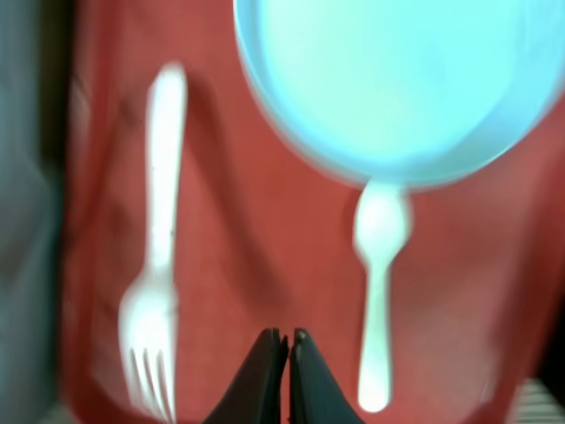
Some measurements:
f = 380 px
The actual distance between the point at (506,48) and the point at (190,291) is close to 23.1 cm.
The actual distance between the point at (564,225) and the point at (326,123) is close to 16.5 cm.
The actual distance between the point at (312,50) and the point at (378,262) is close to 12.8 cm.
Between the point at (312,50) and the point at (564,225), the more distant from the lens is the point at (564,225).
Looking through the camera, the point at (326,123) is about 21.2 cm away.
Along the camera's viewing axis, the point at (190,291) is 23.1 cm out.
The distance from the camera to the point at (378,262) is 23.2 cm.
